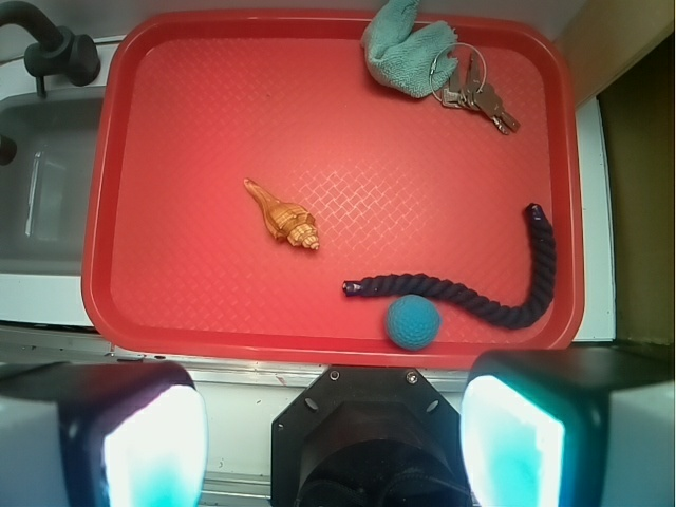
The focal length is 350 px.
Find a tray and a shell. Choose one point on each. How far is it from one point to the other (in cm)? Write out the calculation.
Tray: pixel (106, 212), depth: about 29.9 cm
Shell: pixel (285, 217), depth: about 27.0 cm
Difference across the image: about 16.2 cm
Depth difference = 29.9 - 27.0 = 2.9 cm
Straight-line distance = sqrt(difference across the image^2 + depth difference^2) = sqrt(16.2^2 + 2.9^2) = 16.5 cm
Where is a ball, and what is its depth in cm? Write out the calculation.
Location: (412, 321)
Edge pixels: (403, 349), (421, 296)
Apparent size = sqrt((421 - 403)^2 + (349 - 296)^2) = 56 px
Actual size: about 4.1 cm
Depth = focal length * actual size / apparent size = 350 * 4.1 / 56 = 25.6 cm
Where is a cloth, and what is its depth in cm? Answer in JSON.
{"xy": [408, 48], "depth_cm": 28.2}
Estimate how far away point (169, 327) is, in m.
0.294
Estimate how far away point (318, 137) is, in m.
0.305
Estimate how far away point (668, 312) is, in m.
0.238
